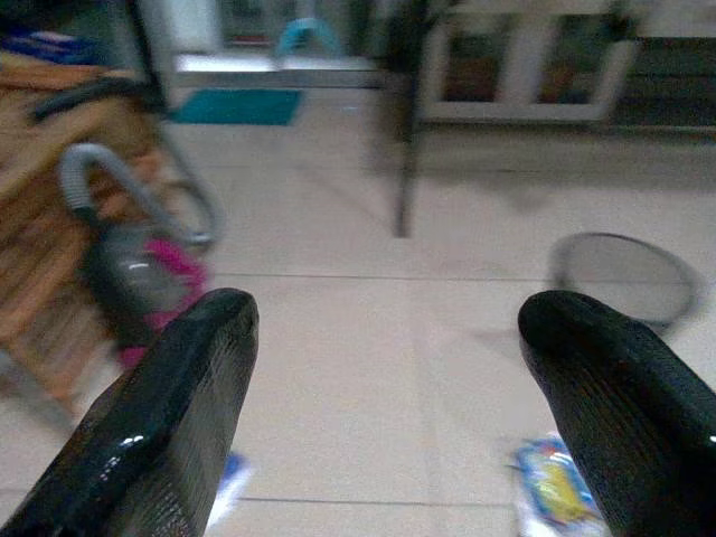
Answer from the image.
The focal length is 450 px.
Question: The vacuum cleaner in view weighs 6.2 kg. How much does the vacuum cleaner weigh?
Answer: The vacuum cleaner weighs 6.2 kg.

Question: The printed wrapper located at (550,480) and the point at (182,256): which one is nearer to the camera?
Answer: The printed wrapper located at (550,480).

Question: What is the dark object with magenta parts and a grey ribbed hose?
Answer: It looks like a vacuum cleaner.

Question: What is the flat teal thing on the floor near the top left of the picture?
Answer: A floor mat

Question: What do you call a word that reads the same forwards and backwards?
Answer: A word that reads the same in both directions is called a palindrome.

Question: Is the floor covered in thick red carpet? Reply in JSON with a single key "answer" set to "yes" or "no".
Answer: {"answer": "no"}

